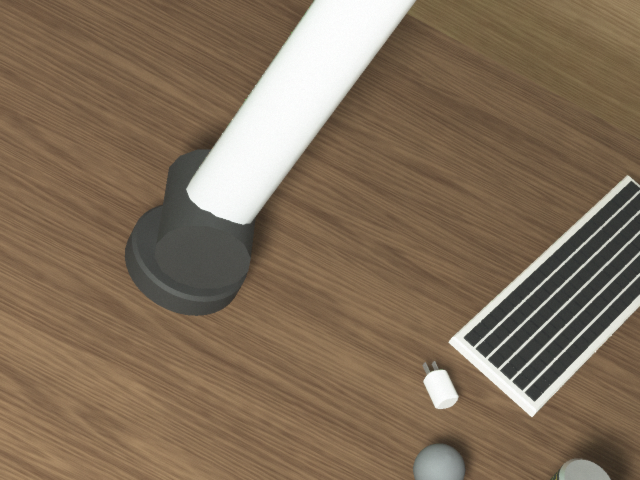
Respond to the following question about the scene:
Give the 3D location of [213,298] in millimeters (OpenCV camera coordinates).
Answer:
(-117, 64, 2158)

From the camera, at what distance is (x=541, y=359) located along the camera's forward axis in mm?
2310

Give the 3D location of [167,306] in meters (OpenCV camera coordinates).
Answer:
(-0.168, 0.073, 2.159)

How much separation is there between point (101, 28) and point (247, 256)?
1.464 feet

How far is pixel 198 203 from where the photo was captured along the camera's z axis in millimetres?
2089

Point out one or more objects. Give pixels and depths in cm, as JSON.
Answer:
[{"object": "plug", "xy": [440, 387], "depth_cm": 221.3}]

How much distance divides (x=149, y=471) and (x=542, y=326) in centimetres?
56.2

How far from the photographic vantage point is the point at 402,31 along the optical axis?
260.5 centimetres

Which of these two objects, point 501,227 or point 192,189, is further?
point 501,227

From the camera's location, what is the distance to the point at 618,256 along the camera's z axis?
8.097 feet

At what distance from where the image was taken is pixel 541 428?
7.434ft

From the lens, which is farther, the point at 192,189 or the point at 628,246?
the point at 628,246

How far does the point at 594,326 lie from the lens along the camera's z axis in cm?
237.6

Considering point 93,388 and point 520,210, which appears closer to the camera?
point 93,388

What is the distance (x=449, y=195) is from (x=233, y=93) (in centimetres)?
29.7

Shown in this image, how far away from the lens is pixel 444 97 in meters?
2.556

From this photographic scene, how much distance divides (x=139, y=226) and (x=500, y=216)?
0.509m

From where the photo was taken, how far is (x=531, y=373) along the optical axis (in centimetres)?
228.9
